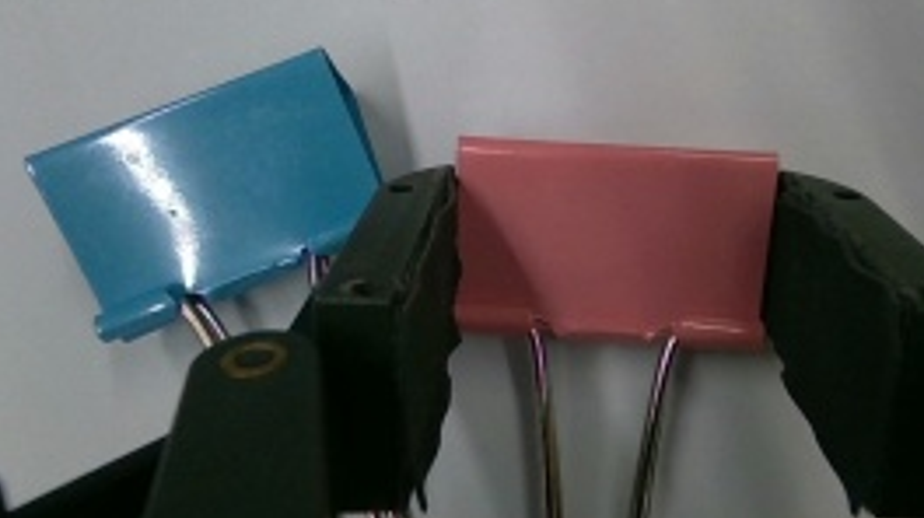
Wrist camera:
Report the longest visible dimension of the blue clip at (211, 187). Use a full sentence.
In the real world, the longest dimension of the blue clip at (211, 187) is about 1.6 in.
Would a 1.4 in slot accommodate the blue clip at (211, 187) widthwise?
yes
From the blue clip at (211, 187), how far is the pink clip at (610, 236)? Use a full sentence.
The Euclidean distance from the blue clip at (211, 187) to the pink clip at (610, 236) measures 2.0 in.
